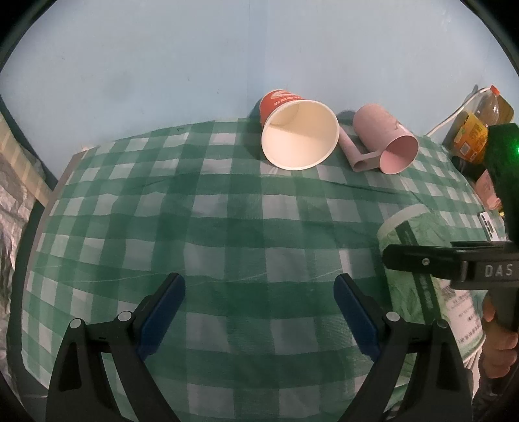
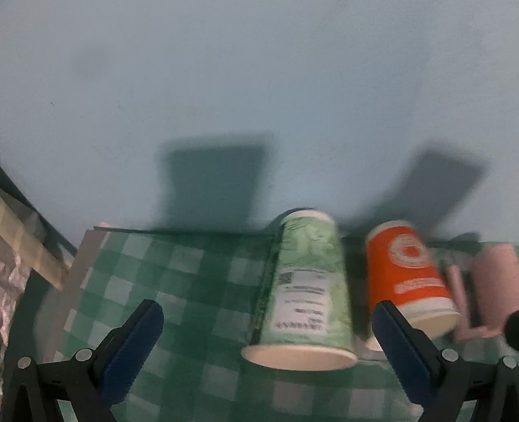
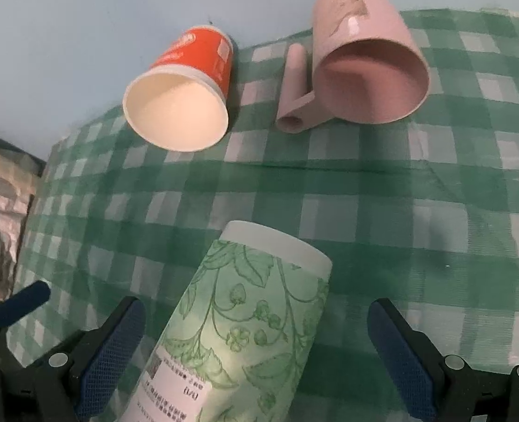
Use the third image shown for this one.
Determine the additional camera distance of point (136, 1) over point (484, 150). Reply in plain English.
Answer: Point (136, 1) sits deeper in the scene than point (484, 150), by 7.5 cm.
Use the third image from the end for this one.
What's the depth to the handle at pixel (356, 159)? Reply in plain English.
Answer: Seen from the camera, the handle at pixel (356, 159) lies at a depth of 22.7 cm.
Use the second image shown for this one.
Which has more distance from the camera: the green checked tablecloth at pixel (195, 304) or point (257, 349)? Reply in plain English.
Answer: Of point (257, 349) and the green checked tablecloth at pixel (195, 304), the one sitting further away is the green checked tablecloth at pixel (195, 304).
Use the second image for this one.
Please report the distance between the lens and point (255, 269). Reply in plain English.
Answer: From the look of it, point (255, 269) is 26.0 cm from the camera.
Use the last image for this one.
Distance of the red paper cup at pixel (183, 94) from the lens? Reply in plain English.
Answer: The z-distance from the camera to the red paper cup at pixel (183, 94) is 26.2 cm.
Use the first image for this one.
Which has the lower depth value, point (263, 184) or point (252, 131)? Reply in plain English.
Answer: Between point (263, 184) and point (252, 131), the one that comes first in depth is point (263, 184).
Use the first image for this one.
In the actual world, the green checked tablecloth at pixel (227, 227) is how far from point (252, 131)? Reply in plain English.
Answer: Point (252, 131) lies at a distance from the green checked tablecloth at pixel (227, 227) of about 16.3 cm.
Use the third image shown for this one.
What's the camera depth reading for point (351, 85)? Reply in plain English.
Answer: The camera sees point (351, 85) at a depth of 19.1 cm.
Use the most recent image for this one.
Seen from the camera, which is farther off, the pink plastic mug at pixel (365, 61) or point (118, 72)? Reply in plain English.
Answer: Given the pink plastic mug at pixel (365, 61) and point (118, 72), the farther one from the lens is point (118, 72).
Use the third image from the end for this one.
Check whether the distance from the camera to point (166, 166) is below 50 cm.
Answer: yep
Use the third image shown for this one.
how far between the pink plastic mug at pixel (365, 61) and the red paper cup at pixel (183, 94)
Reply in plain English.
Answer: The 3D distance between the pink plastic mug at pixel (365, 61) and the red paper cup at pixel (183, 94) comes to 17.1 cm.
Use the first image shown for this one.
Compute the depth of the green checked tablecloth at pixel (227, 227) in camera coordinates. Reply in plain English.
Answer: From the lens, the green checked tablecloth at pixel (227, 227) is about 18.4 cm away.
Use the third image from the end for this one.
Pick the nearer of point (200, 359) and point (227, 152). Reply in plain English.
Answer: Point (200, 359) and point (227, 152) differ in depth, and the closer of them is point (200, 359).
